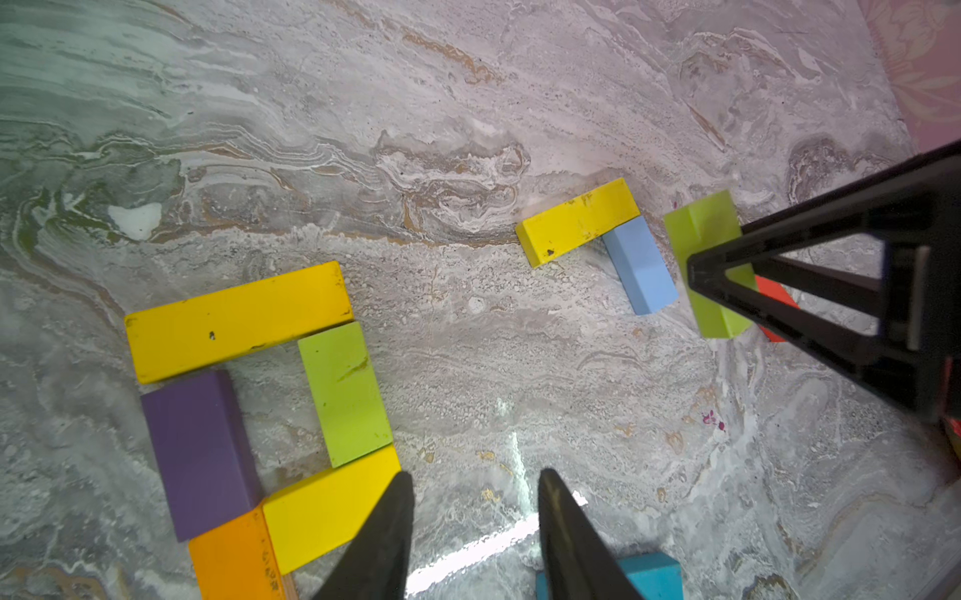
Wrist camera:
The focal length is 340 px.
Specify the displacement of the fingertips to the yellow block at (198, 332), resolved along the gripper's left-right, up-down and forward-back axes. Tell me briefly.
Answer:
The move is 12.6 cm left, 0.5 cm up and 6.7 cm forward.
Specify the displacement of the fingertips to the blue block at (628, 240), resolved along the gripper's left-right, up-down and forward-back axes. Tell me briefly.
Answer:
The move is 10.5 cm right, 1.5 cm up and 16.0 cm forward.
